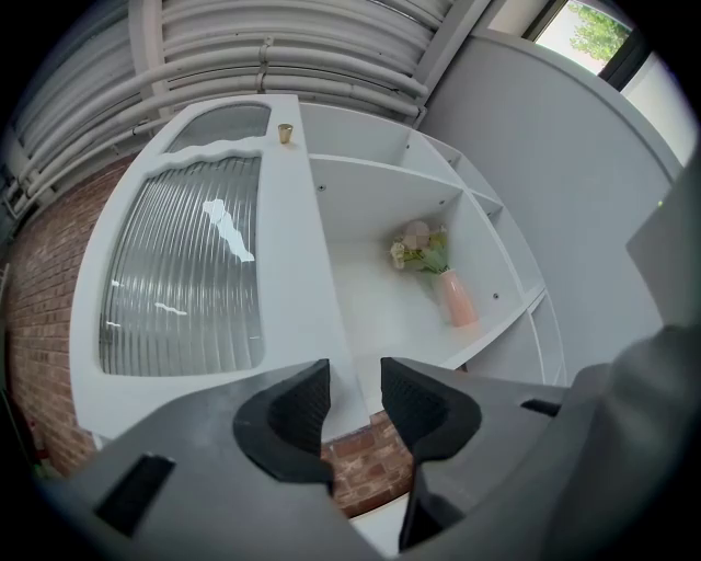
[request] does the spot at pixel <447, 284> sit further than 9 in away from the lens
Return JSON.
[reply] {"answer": true}
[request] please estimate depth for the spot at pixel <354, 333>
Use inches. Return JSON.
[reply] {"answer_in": 15.0}
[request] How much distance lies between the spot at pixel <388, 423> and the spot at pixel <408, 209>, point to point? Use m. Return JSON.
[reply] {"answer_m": 0.583}
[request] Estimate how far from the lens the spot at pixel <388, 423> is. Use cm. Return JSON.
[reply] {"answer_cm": 37.1}
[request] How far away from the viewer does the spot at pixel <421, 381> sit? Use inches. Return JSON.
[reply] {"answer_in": 2.8}
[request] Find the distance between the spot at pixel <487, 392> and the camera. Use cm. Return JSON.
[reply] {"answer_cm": 5.0}
